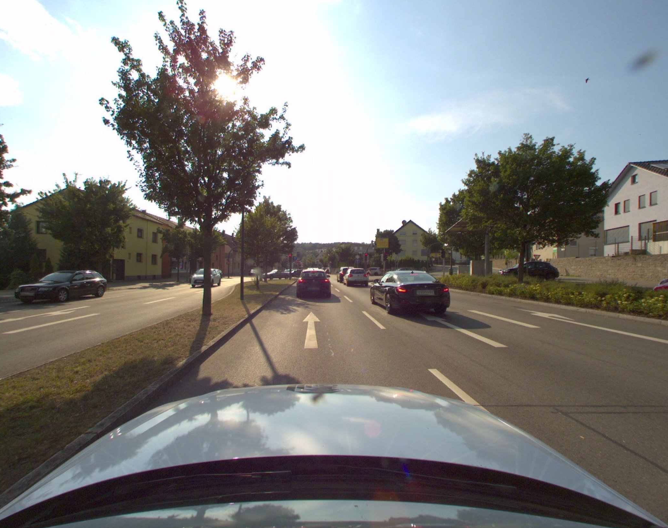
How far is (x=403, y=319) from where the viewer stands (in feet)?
30.5

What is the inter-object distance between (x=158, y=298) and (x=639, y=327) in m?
17.7

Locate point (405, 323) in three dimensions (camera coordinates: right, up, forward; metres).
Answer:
(1.87, -1.57, 8.52)

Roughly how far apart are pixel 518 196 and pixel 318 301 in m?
10.6

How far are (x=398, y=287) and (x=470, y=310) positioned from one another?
3.09m

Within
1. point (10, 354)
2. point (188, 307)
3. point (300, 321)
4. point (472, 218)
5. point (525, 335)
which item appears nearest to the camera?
point (10, 354)

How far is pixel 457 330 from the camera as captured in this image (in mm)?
7556

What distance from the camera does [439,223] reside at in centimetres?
2719

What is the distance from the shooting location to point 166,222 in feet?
153

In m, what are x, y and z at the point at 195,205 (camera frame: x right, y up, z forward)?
(-3.45, 1.43, 7.48)

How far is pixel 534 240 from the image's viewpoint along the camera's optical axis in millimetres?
17150

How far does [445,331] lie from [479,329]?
90cm

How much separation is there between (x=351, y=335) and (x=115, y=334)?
17.6ft

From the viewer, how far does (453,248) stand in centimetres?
2771

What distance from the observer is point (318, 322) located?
869 cm

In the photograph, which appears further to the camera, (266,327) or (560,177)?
(560,177)

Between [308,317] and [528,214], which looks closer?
[308,317]

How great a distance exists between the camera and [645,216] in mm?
35183

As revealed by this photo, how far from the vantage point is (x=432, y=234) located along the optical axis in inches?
2852

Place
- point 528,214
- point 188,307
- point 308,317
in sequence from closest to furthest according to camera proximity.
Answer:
point 308,317 < point 188,307 < point 528,214

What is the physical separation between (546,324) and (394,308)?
3.82m

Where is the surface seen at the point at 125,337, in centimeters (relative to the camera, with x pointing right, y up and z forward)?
(-415, -143, 583)

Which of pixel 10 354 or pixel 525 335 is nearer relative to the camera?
pixel 10 354
